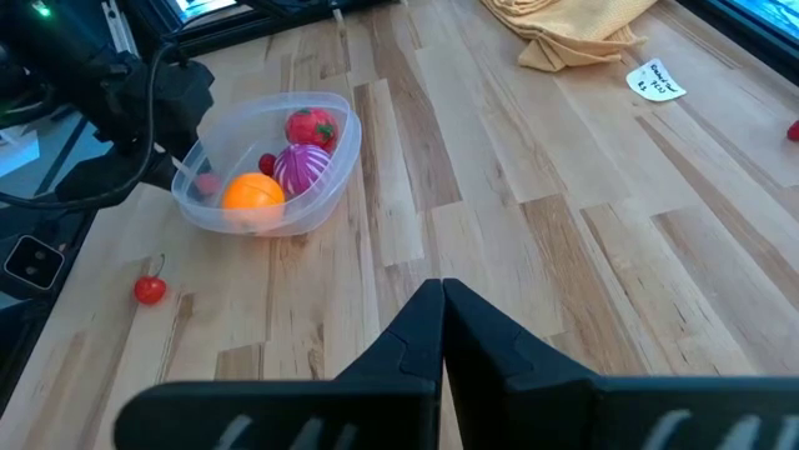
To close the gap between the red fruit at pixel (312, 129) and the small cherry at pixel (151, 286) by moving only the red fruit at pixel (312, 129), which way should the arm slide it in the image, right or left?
Left
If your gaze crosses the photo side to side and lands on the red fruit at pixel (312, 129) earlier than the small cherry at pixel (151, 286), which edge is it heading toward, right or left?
Left
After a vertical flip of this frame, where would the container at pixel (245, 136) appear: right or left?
Left
